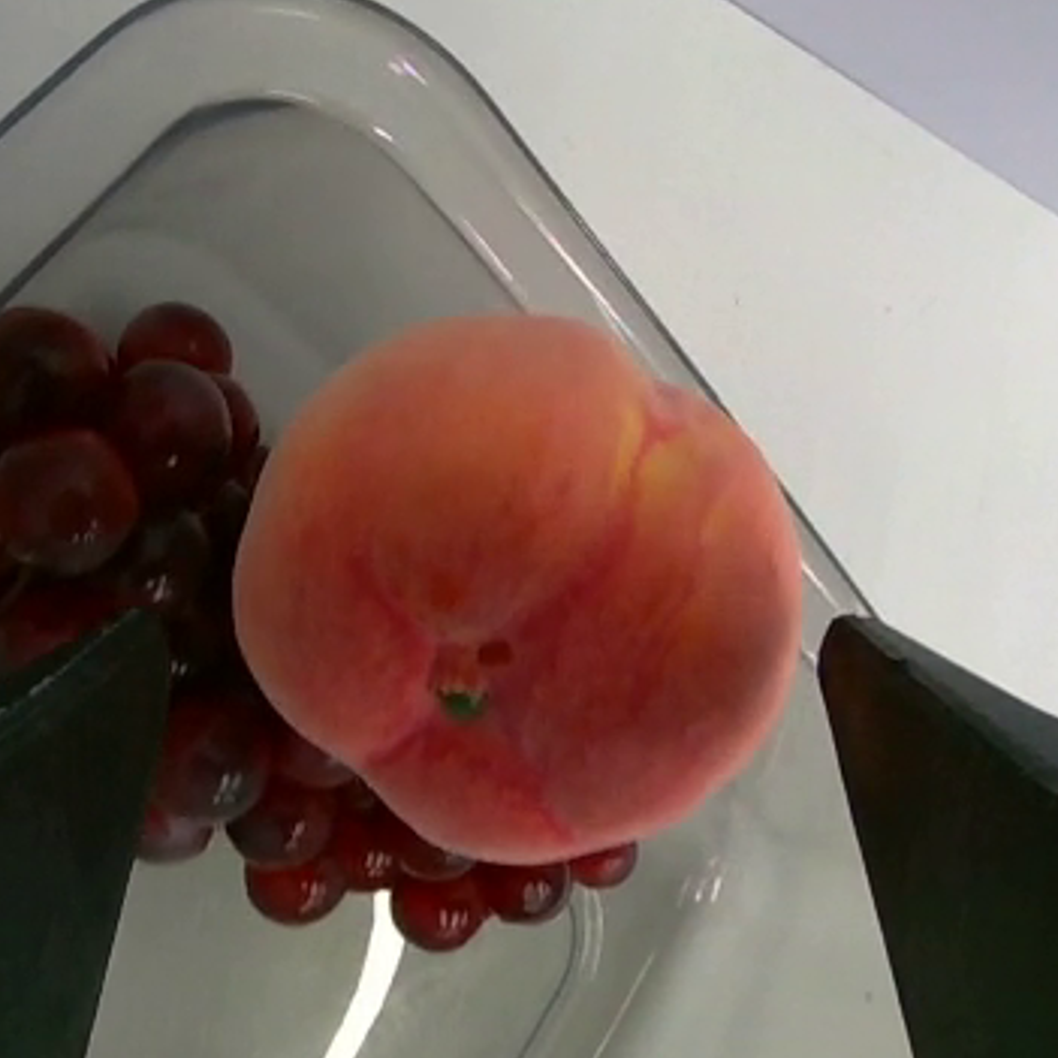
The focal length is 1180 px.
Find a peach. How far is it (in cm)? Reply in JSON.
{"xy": [516, 583], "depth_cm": 14.6}
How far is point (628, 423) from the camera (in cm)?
15.0
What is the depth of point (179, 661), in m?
0.19
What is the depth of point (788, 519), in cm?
16.0
